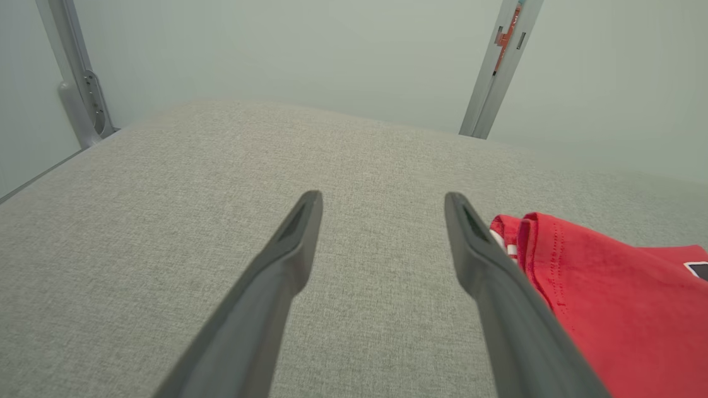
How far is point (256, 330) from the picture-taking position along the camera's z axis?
0.065 meters

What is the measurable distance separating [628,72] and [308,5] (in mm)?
728

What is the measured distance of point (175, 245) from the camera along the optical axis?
0.232 metres

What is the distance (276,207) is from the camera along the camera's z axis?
271 mm

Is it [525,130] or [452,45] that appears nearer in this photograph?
[452,45]

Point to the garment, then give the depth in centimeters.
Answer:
(633,321), 18.5 centimeters

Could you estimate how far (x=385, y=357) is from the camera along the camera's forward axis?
7.31 inches

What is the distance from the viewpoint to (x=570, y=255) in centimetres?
20.6

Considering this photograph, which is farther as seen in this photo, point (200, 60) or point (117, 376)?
point (200, 60)

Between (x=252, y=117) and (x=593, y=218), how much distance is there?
429mm

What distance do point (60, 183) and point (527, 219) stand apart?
40.3 cm

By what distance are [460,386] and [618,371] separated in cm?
9.2

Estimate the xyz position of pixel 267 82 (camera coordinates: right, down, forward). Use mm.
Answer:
(-215, -294, 766)

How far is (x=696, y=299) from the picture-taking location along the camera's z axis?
18.4 cm

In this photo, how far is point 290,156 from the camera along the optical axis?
0.337m

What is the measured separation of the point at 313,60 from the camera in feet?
2.347

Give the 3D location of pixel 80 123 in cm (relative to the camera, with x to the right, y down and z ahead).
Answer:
(-67.3, -18.6, 75.8)

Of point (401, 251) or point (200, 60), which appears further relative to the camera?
point (200, 60)
